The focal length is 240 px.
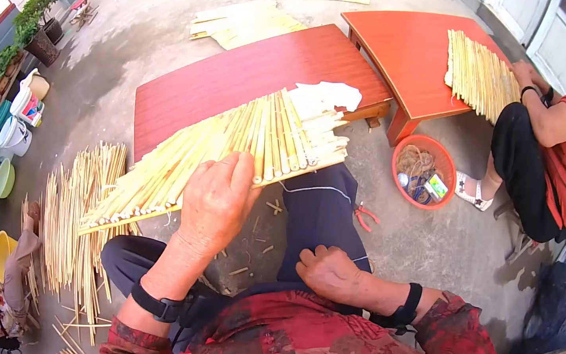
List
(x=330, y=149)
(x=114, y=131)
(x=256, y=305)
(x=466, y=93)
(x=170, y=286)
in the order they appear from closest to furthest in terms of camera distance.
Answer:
1. (x=170, y=286)
2. (x=330, y=149)
3. (x=256, y=305)
4. (x=466, y=93)
5. (x=114, y=131)

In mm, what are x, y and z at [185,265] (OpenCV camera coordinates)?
(-108, 101, 246)

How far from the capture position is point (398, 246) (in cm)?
75.7

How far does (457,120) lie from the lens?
85.6 centimetres

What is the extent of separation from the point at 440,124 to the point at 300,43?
0.669 metres

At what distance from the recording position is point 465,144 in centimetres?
83.8

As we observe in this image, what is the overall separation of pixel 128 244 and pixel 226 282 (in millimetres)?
446

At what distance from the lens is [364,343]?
214mm

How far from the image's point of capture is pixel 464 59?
0.679m

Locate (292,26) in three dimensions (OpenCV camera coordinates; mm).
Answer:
(75, -789, 1108)

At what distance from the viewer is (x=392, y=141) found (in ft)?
2.834

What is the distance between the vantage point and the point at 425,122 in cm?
89.8

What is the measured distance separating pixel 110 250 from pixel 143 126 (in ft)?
1.778

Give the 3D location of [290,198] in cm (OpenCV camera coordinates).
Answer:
(1.6, 4.3, 47.8)

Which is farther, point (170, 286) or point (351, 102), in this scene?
point (351, 102)

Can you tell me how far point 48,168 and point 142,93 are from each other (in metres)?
0.997

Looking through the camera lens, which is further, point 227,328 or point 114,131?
point 114,131

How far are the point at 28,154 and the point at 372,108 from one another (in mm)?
2337

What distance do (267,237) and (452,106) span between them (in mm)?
778

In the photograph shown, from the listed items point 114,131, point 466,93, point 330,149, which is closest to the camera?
point 330,149

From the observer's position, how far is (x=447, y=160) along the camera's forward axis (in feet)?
2.504

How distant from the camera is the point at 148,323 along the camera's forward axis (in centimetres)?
22.1
